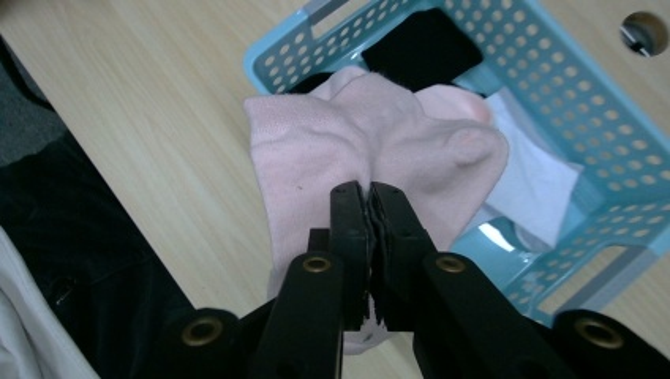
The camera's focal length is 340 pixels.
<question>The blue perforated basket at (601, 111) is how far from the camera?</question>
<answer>0.266 m.</answer>
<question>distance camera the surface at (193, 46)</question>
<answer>0.345 m.</answer>
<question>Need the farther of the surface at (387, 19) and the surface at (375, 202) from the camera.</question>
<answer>The surface at (387, 19).</answer>
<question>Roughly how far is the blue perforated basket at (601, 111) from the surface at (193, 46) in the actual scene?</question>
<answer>0.369 m.</answer>
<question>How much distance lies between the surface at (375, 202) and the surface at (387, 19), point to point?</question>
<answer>0.290 m.</answer>
